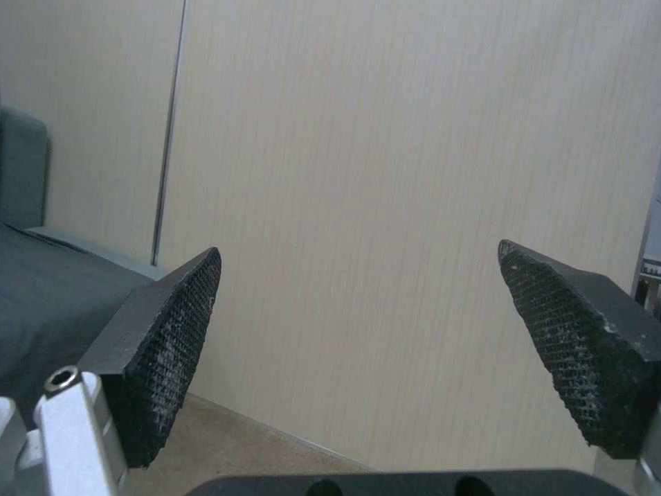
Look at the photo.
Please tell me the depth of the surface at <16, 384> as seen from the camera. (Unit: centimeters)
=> 55.0 cm
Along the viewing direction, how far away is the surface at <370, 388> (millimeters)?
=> 934 mm
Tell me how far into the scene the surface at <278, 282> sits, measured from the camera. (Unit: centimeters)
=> 97.1 cm
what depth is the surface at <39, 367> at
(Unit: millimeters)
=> 585 mm
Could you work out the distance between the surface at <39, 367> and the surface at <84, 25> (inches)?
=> 34.0 in
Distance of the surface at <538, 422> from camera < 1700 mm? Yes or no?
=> Yes
